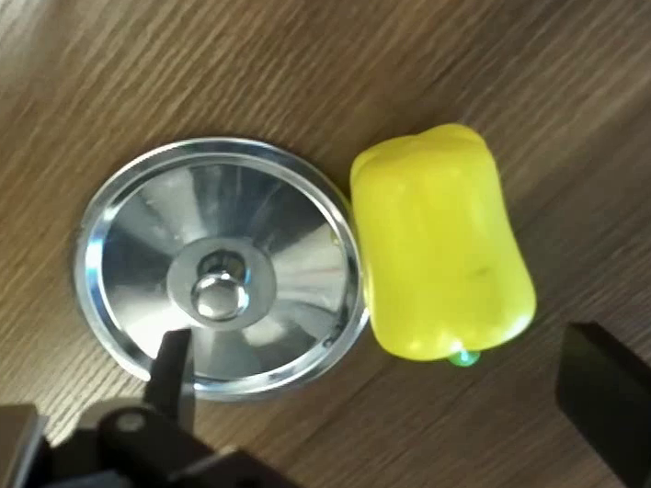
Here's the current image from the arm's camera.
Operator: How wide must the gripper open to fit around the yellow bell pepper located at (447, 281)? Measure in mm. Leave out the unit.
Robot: 42
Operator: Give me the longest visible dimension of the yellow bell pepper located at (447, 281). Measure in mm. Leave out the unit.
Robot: 65
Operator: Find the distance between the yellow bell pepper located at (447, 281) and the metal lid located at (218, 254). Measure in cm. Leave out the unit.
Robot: 7.5
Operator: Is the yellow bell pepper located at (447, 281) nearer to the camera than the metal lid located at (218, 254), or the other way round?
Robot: yellow bell pepper
